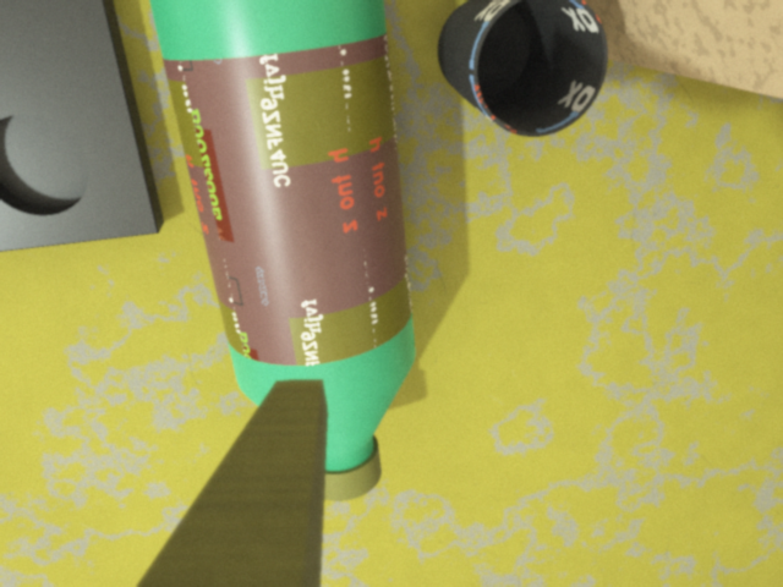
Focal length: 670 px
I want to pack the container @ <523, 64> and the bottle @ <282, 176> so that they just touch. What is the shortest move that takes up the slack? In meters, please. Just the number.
0.020
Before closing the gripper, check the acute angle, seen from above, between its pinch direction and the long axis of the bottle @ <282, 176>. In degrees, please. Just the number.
86
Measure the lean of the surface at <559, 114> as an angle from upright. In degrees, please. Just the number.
1
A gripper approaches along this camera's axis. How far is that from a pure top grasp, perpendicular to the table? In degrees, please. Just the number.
26
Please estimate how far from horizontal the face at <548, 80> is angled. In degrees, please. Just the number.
87
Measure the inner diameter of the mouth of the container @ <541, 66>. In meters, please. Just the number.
0.037
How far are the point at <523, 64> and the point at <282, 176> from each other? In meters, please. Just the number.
0.110
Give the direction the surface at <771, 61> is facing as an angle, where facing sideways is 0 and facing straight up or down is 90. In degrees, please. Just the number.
0
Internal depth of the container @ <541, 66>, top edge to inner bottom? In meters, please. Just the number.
0.056
